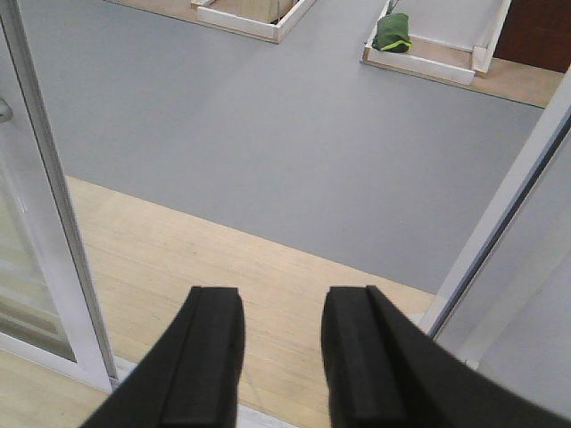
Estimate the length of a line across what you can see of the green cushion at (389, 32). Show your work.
Actual size ≈ 16.8 cm
Edge pixels: (376, 32), (408, 32)
Size in the image = 408 - 376 = 32 px
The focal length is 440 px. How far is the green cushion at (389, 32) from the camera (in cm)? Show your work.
Depth = focal length × actual size / size in the image = 440 × 16.8 / 32 = 231.0 cm
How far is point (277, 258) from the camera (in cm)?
140.6
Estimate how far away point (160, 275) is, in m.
1.294
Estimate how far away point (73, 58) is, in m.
2.131
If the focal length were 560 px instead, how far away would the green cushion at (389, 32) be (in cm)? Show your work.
Depth = focal length × actual size / size in the image = 560 × 16.8 / 32 = 294.0 cm
